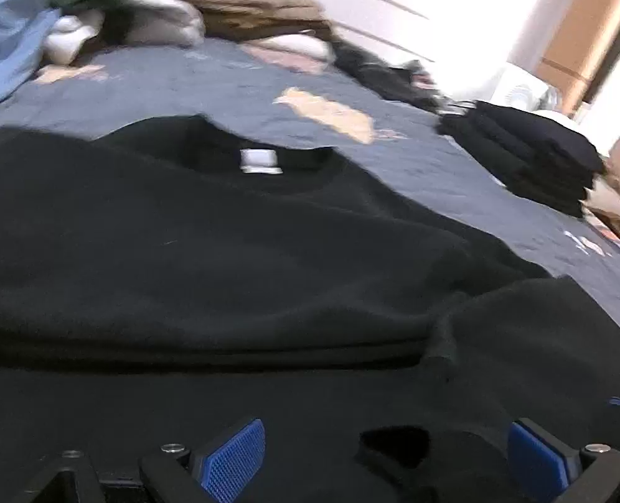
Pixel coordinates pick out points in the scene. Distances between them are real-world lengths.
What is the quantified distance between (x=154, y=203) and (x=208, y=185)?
0.049 m

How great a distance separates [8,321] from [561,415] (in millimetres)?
328

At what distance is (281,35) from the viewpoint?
133.3 centimetres

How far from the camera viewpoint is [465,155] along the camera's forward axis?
96.0 centimetres

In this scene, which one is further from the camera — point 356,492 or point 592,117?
point 592,117

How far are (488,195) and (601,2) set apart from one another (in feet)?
5.361

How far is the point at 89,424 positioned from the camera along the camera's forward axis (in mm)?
178

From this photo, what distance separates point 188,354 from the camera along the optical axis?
22.7cm

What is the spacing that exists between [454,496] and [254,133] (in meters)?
0.525

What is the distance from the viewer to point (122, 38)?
34.91 inches

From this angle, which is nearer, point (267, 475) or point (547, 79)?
point (267, 475)

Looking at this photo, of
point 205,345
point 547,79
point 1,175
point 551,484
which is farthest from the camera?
point 547,79

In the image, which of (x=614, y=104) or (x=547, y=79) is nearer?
(x=614, y=104)

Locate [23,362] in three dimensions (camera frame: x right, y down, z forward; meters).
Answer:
(-0.138, 0.046, 0.185)

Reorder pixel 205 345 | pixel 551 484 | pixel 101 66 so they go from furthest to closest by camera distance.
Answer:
pixel 101 66 > pixel 205 345 > pixel 551 484

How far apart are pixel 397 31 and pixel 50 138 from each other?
167.3 centimetres

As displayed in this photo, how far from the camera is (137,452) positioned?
0.175 m

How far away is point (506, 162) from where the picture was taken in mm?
883

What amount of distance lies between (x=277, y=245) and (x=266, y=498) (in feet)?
0.654

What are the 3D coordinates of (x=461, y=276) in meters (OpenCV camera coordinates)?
(0.118, 0.018, 0.350)

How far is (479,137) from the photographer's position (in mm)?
973

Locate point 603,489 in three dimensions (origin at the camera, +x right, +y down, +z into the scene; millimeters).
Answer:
(54, 44, 66)

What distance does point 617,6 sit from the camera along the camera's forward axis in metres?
1.513
